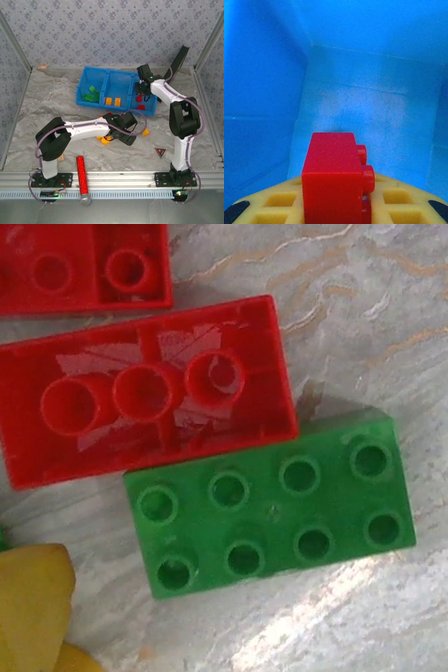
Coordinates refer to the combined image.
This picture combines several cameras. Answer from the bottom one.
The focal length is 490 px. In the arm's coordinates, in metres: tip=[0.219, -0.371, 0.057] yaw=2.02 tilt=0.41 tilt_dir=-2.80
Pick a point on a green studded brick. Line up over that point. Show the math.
Green studded brick: at (269, 503)
Where the gripper would land: (296, 539)
Offset right in the picture ≈ -0.006 m
Offset up in the picture ≈ 0.008 m
Picture right, in the arm's axes = (cos(yaw), sin(yaw)) = (cos(2.02), sin(2.02)) = (-0.434, 0.901)
Picture up, in the arm's axes = (-sin(yaw), cos(yaw)) = (-0.901, -0.434)
Move = offset right × picture right + offset up × picture up = -0.006 × (-0.434, 0.901) + 0.008 × (-0.901, -0.434) = (-0.005, -0.009) m
Goal = tip + move = (0.219, -0.371) + (-0.005, -0.009) = (0.214, -0.380) m
Length of the move = √((-0.005)² + (-0.009)²) = 0.010 m
Lined up to begin with (within 0.02 m)? 0.010 < 0.02, so yes
